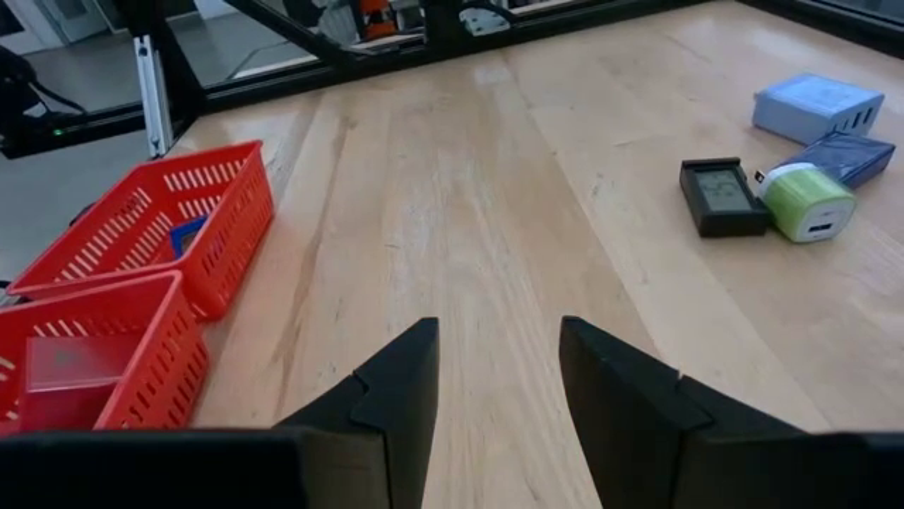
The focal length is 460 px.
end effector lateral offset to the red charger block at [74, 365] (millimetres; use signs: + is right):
-186
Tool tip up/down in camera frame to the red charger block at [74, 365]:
down
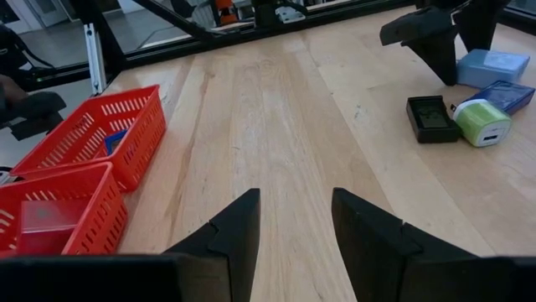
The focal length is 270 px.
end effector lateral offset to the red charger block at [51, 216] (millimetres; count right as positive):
-182
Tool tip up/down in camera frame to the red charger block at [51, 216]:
down
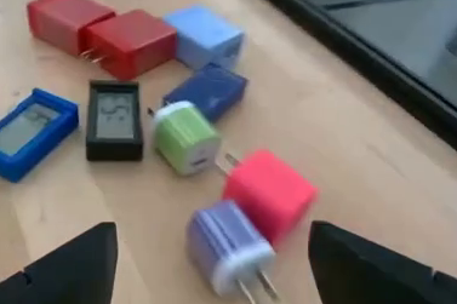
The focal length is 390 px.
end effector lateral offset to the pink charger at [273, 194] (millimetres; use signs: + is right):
39
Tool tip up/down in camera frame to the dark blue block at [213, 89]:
up
